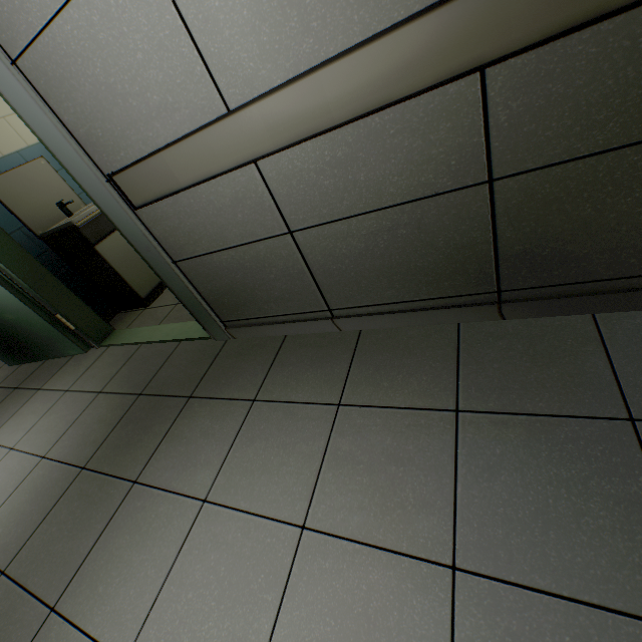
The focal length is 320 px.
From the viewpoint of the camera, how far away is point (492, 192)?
1105 millimetres

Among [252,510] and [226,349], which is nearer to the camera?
[252,510]

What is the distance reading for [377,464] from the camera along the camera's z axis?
3.94 feet

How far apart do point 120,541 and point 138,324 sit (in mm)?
2107

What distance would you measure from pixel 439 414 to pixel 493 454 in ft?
0.73

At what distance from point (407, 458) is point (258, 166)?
127 centimetres

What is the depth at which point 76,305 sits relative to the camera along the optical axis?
2881 mm

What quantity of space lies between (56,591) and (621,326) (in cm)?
251

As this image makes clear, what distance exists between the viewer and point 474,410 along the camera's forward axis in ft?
3.94

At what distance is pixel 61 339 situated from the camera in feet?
9.56

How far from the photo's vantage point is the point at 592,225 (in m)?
1.09

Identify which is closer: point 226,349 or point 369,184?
point 369,184

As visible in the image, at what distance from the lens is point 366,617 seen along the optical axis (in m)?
0.90

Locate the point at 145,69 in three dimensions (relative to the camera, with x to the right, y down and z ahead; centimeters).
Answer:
(-63, -90, 116)

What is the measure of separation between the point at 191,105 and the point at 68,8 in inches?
18.3

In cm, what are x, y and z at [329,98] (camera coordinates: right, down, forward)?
(3, -70, 101)

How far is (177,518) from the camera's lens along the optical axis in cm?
138

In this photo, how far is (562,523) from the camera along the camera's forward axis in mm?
883

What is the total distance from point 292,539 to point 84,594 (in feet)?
3.03

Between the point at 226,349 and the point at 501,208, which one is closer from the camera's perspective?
the point at 501,208

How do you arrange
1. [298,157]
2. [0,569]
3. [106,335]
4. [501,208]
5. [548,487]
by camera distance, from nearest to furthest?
[548,487] → [501,208] → [298,157] → [0,569] → [106,335]

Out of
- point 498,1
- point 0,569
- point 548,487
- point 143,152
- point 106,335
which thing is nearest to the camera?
point 498,1

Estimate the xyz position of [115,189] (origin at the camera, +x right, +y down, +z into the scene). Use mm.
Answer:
(-1022, -657, 1600)
